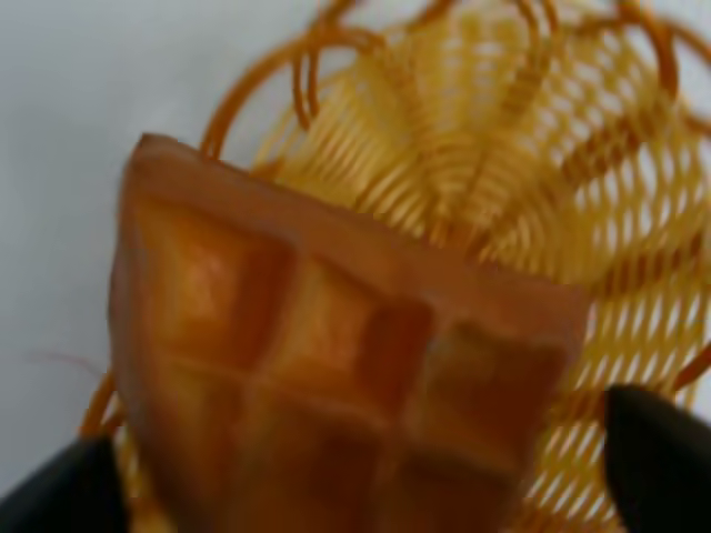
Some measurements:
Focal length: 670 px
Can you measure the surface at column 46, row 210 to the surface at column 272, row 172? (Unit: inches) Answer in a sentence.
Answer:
In the real scene, the surface at column 46, row 210 and the surface at column 272, row 172 are separated by 2.3 inches, point to point.
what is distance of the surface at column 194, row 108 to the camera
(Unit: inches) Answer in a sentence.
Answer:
The camera is separated from the surface at column 194, row 108 by 6.7 inches.
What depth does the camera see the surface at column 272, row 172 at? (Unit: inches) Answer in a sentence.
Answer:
The camera is separated from the surface at column 272, row 172 by 6.6 inches.
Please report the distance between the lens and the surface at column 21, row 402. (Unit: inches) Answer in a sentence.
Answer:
The estimated depth of the surface at column 21, row 402 from the camera is 6.8 inches.
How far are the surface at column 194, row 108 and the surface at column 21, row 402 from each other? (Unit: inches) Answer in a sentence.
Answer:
The straight-line distance between the surface at column 194, row 108 and the surface at column 21, row 402 is 3.4 inches.
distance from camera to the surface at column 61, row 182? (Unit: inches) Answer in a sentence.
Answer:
Measured from the camera, the surface at column 61, row 182 is 6.8 inches away.
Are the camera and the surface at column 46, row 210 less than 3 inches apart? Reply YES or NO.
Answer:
NO.
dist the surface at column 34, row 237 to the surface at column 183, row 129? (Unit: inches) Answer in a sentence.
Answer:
Going straight from the surface at column 34, row 237 to the surface at column 183, row 129 covers 1.9 inches.
